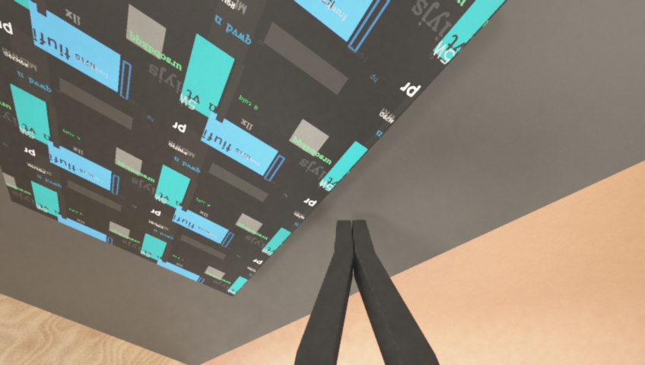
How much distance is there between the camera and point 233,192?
0.451ft

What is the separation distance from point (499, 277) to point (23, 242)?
1444 mm

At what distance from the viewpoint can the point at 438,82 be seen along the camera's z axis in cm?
11.1

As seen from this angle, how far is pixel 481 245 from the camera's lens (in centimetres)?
101.6

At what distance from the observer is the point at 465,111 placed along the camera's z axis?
11.7 cm

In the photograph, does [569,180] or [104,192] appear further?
[104,192]

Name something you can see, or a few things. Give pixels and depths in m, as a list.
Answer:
- book (208, 114): 0.111 m

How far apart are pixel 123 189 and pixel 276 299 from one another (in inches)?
6.76

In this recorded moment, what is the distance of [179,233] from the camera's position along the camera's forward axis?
0.552ft

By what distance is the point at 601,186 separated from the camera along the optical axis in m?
0.785

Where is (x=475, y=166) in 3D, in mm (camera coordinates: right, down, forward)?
(82, -8, 133)

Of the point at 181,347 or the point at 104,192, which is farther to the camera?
the point at 181,347

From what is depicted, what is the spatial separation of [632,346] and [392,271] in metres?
2.055

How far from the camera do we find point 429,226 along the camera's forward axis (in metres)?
0.164

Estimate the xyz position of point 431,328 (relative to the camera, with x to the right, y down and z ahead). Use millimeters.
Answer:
(649, 867, 1480)

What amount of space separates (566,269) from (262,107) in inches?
56.61

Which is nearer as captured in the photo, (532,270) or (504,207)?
(504,207)

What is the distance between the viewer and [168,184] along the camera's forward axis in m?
0.141
